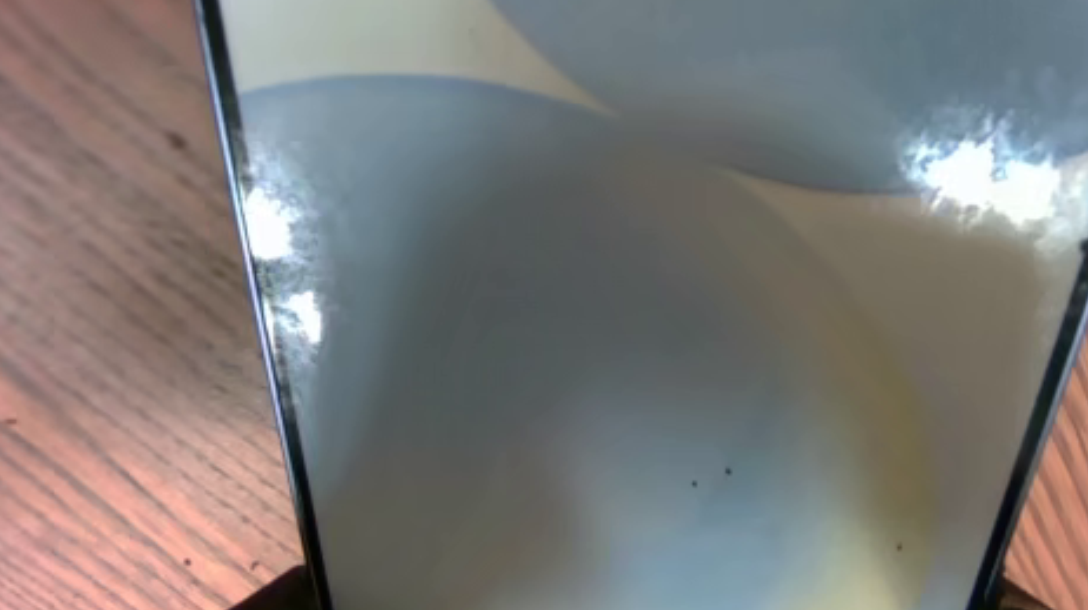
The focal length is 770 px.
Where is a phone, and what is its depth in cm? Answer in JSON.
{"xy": [681, 175], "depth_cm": 6.1}
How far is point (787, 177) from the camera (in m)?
0.061
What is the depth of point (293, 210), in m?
0.064
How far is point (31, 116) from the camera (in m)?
0.117
